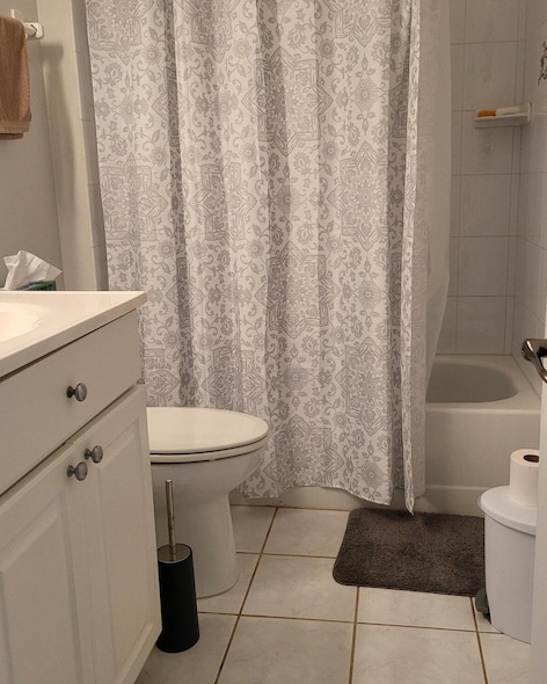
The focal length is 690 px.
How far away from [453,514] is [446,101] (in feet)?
4.41

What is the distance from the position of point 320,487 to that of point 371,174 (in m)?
1.06

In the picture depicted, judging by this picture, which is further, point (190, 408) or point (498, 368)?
point (498, 368)

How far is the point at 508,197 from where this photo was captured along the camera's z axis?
9.08ft

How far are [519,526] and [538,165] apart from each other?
1.38 metres

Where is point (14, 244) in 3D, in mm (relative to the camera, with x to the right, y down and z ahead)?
(-745, -283, 2024)

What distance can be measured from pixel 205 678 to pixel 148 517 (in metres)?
0.44

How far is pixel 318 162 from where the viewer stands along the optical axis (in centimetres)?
210

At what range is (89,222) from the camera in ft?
7.48

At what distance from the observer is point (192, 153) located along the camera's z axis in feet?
6.98

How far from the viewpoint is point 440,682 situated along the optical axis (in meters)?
1.57

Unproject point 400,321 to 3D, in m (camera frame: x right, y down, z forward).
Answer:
(0.40, -0.06, 2.16)

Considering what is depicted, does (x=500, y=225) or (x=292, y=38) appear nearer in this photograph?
(x=292, y=38)

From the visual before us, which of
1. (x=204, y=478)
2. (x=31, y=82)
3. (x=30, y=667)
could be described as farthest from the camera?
(x=31, y=82)

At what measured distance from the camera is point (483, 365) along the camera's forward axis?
2717mm

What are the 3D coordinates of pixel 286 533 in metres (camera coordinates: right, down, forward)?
(0.04, 0.61, 2.24)

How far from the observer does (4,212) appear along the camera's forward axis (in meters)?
1.96

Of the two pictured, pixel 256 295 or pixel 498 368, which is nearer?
pixel 256 295

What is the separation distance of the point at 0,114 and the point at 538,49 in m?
1.80

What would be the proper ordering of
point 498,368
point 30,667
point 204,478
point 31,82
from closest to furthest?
point 30,667 → point 204,478 → point 31,82 → point 498,368

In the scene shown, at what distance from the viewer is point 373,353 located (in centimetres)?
217

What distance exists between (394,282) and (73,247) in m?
1.05

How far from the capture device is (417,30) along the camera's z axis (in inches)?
75.7
